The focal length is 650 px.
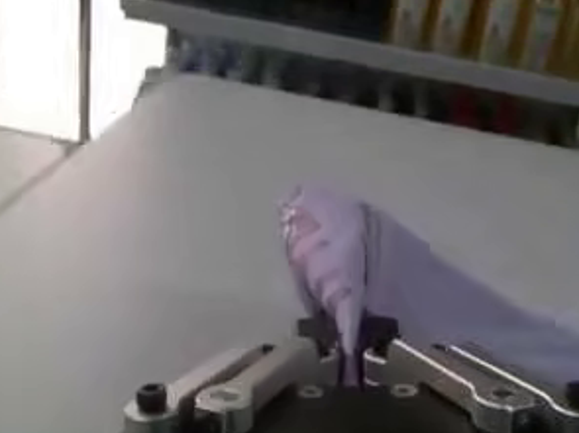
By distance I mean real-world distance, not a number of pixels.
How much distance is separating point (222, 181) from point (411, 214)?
12.7cm

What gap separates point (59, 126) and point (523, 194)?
1.780 m

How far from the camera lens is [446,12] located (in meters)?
1.021

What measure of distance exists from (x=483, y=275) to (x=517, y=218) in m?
0.087

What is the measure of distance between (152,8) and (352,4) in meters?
0.341

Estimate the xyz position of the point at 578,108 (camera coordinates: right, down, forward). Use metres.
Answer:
(0.569, -0.212, 1.248)

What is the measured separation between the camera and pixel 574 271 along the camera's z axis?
394mm

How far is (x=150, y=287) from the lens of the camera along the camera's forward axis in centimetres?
32.9

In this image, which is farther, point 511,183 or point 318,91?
point 318,91

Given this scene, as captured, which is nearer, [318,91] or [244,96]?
[244,96]

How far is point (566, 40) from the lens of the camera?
1020mm

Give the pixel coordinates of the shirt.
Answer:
[334, 257]

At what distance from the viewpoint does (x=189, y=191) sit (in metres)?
0.416

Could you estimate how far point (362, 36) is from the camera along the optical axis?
1063mm

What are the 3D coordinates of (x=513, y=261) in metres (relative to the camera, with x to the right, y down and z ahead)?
(0.137, 0.027, 0.394)

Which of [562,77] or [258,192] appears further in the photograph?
[562,77]

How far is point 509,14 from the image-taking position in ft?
3.311

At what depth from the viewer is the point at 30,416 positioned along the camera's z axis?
25.4cm
